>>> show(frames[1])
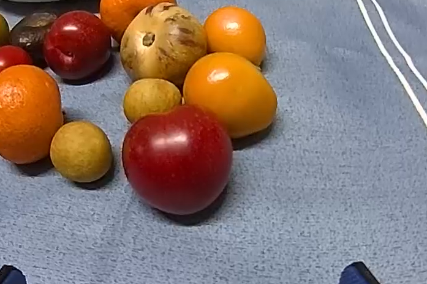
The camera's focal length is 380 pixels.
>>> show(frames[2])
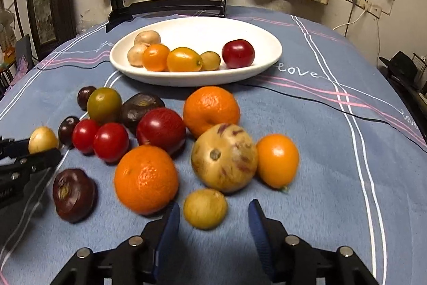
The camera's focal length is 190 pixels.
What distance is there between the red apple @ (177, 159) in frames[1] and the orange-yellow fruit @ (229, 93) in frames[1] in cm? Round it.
4 cm.
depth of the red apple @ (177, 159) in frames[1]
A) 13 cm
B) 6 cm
A
